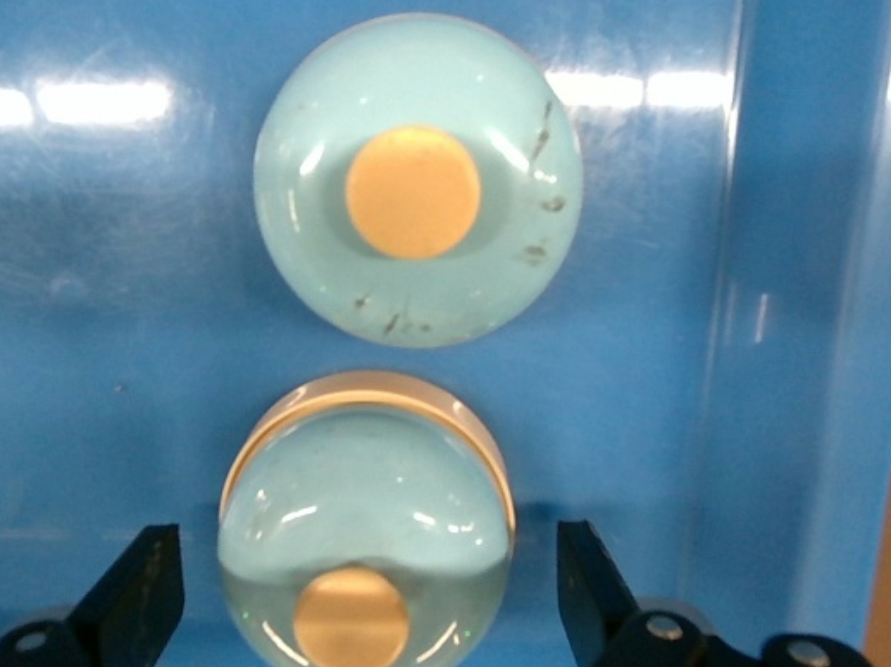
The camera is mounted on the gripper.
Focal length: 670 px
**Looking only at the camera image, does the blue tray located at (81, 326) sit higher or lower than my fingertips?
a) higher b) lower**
a) higher

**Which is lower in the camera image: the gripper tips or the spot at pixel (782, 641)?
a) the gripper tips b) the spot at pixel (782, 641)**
b) the spot at pixel (782, 641)

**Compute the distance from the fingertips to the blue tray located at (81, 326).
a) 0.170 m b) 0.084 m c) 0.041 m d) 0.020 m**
b) 0.084 m

